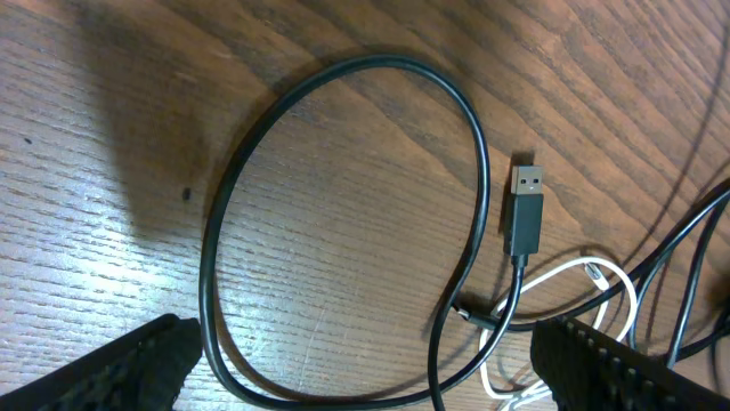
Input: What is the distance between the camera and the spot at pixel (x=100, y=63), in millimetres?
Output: 102 mm
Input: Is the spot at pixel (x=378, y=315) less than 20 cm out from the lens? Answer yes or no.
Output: yes
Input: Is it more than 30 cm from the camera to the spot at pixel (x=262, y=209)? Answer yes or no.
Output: no
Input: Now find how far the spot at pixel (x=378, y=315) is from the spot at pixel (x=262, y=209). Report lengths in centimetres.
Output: 7.2 cm
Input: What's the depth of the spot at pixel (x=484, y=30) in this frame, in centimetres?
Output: 13.6 cm
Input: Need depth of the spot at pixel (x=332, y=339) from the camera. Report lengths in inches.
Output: 6.4 in
